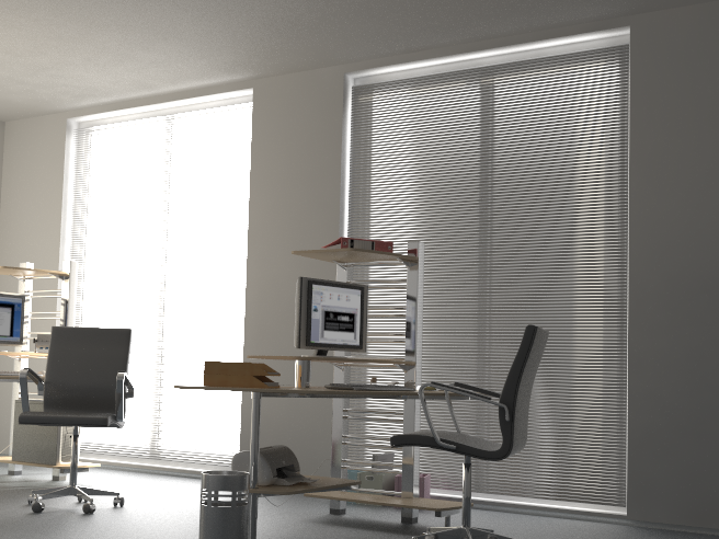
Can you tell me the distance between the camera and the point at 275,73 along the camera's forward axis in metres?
7.16

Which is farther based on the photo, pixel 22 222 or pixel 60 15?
pixel 22 222

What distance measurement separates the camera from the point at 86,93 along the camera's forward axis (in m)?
7.78

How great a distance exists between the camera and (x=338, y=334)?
5225mm

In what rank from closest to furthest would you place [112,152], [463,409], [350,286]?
[350,286] → [463,409] → [112,152]

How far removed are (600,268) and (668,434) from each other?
105 centimetres

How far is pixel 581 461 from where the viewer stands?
5.80 metres

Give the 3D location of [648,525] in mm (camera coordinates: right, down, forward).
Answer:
(1623, 1440, 5477)

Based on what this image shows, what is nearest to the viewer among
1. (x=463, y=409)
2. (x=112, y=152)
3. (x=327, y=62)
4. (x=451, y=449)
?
(x=451, y=449)

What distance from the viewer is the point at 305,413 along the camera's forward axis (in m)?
6.76

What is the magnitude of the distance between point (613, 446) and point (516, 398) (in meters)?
1.76

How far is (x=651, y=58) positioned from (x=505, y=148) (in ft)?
3.36

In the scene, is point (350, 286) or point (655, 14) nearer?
point (350, 286)

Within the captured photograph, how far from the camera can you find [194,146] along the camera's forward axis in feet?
25.1

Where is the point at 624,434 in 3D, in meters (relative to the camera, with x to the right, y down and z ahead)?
(1.54, 0.96, 5.70)

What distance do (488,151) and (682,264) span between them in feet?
4.78

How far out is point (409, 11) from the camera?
5895 mm

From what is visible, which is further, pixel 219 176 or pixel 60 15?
pixel 219 176

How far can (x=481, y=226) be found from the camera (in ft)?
20.7

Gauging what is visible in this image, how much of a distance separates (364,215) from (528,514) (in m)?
2.29

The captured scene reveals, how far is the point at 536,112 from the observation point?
244 inches

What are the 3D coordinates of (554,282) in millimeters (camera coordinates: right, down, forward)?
(1194, 79, 6015)

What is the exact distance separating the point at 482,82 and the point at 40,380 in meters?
3.36
